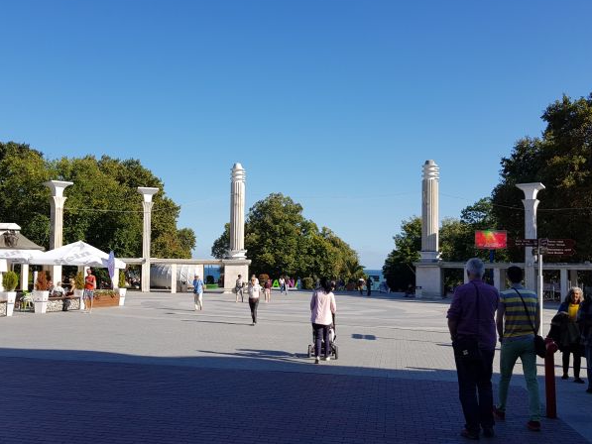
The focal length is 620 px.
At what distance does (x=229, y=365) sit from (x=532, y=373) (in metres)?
6.05

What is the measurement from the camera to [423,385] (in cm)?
986

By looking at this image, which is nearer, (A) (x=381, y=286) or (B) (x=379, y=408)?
(B) (x=379, y=408)

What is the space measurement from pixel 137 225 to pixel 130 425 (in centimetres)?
5052

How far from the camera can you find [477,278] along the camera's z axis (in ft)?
22.8

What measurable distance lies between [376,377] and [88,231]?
47.2m

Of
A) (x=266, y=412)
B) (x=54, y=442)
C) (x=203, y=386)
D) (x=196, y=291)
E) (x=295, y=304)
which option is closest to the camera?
(x=54, y=442)

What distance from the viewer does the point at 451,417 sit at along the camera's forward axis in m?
7.56

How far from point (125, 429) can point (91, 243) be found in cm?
4947

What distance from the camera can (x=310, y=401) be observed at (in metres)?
8.32

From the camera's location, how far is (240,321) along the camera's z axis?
71.4 ft

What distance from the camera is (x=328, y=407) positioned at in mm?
7976

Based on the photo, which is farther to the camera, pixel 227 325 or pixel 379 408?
pixel 227 325

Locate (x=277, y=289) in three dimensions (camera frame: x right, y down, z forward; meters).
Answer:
(-1.78, 6.40, 58.15)

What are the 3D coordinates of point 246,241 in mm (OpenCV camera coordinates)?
(-5225, 2057, 65195)

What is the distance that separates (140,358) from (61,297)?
15.4 metres

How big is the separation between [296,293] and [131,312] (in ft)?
87.4

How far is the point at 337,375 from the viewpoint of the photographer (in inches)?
419

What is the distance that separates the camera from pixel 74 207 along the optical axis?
5138 cm

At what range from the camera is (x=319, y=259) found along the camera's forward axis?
6695 centimetres

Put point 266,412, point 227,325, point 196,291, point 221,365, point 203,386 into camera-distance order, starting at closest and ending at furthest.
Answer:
point 266,412
point 203,386
point 221,365
point 227,325
point 196,291

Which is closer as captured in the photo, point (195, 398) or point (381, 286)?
point (195, 398)

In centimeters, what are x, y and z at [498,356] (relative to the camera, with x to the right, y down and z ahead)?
(455, 303, 1395)
